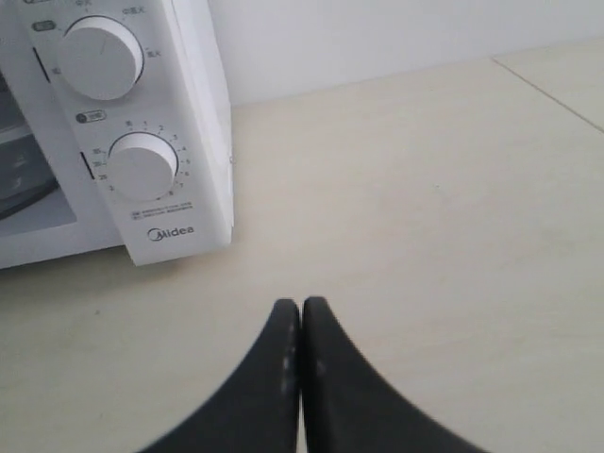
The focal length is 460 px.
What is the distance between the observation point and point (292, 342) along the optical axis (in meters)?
0.093

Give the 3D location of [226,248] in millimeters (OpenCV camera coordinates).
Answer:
(-65, 37, 409)

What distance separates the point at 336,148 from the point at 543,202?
0.710 ft

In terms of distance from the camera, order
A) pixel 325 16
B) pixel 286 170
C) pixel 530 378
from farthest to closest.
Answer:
pixel 325 16
pixel 286 170
pixel 530 378

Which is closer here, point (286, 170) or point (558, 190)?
point (558, 190)

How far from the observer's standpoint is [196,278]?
15.11 inches

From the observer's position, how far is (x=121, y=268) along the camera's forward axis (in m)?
0.409

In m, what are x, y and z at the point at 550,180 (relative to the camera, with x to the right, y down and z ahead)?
(0.224, -0.023, 0.419)

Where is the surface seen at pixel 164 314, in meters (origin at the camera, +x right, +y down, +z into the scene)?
(-0.104, 0.083, 0.357)

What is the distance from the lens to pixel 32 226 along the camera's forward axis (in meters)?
0.401

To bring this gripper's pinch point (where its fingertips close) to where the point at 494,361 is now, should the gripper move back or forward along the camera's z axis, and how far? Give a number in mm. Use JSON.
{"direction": "forward", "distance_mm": 165}

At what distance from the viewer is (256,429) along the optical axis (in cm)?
6.4

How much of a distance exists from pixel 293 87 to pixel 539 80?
1.029 ft

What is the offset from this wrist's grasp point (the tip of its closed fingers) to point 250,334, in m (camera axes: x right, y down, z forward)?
(-0.035, 0.058, 0.209)

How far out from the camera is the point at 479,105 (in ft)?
1.817

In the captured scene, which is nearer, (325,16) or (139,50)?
(139,50)

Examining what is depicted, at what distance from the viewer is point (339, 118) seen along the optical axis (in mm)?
582

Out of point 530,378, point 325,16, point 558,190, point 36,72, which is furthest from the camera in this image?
point 325,16

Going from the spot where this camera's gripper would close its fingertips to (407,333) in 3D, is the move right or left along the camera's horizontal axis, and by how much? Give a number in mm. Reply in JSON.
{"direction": "right", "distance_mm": 72}

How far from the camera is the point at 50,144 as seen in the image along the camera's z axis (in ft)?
1.127

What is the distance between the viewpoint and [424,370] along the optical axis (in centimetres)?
28.7

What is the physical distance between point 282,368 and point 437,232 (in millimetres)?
324

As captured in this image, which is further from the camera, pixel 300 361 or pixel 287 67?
pixel 287 67

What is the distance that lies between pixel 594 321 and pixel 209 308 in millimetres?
262

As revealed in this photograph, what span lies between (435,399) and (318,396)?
0.223 m

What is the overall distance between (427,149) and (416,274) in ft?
0.606

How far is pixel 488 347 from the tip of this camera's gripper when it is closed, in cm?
21.7
